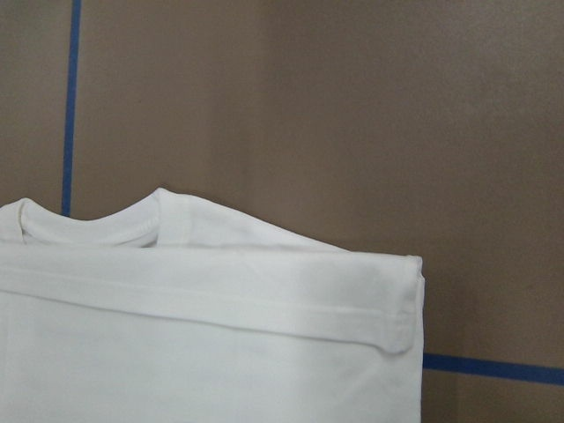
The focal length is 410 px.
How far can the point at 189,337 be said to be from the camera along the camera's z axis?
31.3cm

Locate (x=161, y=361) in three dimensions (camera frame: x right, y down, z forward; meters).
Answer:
(-0.095, 0.119, 0.319)

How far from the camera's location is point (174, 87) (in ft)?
1.09

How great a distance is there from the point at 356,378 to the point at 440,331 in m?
0.06

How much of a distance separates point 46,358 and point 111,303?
84 mm

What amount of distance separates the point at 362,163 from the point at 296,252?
7.8cm

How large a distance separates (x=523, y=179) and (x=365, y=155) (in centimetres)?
9.8

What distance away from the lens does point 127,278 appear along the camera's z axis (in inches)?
13.23

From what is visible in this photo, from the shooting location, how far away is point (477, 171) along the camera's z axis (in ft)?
0.85

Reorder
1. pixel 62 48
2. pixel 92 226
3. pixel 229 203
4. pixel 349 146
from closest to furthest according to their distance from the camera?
pixel 349 146 < pixel 229 203 < pixel 92 226 < pixel 62 48

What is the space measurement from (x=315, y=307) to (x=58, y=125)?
28.3 cm

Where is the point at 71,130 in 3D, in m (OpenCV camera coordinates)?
(-0.190, -0.071, 0.366)

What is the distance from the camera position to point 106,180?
13.80 inches

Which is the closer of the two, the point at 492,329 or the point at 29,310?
the point at 492,329

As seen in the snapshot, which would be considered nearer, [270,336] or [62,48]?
[270,336]

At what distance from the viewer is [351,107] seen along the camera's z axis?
28.7 cm

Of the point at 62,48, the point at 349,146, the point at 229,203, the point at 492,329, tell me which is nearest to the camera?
the point at 492,329

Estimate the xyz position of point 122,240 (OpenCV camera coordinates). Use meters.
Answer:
(-0.134, 0.025, 0.340)

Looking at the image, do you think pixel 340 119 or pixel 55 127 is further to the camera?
pixel 55 127

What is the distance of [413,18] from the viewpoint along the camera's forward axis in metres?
0.28

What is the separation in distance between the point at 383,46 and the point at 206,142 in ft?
0.49

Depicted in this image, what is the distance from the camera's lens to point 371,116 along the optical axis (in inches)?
11.10

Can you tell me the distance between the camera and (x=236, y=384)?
297mm
